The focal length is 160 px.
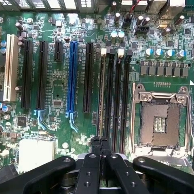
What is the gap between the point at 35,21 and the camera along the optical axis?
0.211m

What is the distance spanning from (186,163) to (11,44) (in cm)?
26.7

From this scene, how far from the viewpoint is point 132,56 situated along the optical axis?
21.1 centimetres

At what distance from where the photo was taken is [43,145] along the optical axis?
0.204m

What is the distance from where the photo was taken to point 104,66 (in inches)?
7.33

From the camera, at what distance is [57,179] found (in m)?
0.093

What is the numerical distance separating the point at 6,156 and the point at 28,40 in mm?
158

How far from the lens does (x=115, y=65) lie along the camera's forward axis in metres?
0.209

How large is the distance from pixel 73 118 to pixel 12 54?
0.114m

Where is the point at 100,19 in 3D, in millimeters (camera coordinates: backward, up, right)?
(-212, 103, 5)

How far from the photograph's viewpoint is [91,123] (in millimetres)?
209

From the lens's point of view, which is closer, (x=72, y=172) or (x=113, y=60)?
(x=72, y=172)

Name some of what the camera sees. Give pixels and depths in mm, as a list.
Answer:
- open processor socket (160,121): 208 mm
- ram (101,93): 200 mm

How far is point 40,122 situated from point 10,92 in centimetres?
5.3

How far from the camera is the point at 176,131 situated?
0.682 feet

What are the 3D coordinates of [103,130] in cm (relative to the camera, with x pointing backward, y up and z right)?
(-20.6, -4.3, 0.8)
